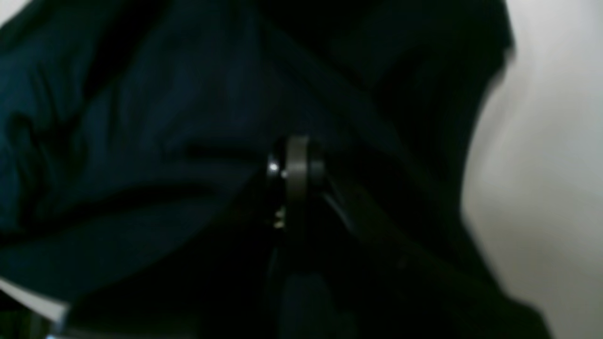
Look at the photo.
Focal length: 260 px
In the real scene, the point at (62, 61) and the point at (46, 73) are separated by 2.7 centimetres, point to point.
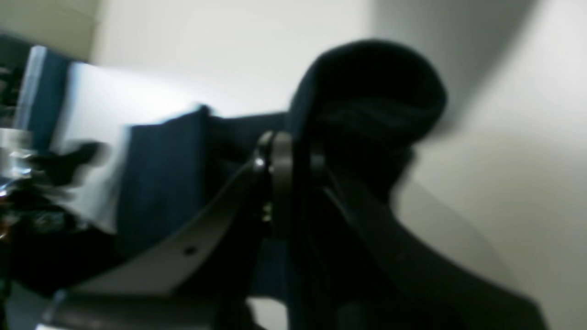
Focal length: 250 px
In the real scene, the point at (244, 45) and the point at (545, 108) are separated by 26.9 centimetres, point to point.
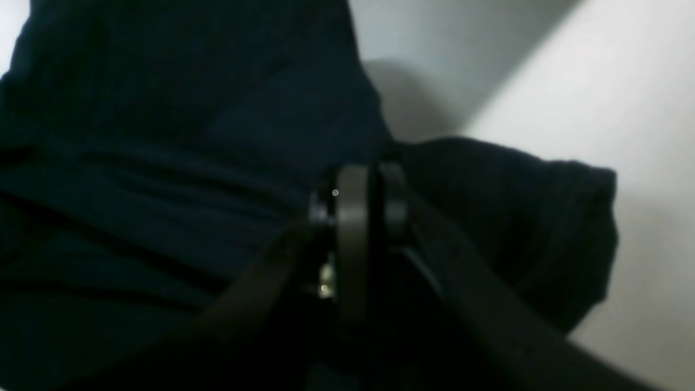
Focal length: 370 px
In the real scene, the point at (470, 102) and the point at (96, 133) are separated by 17.7 centimetres, point to point.
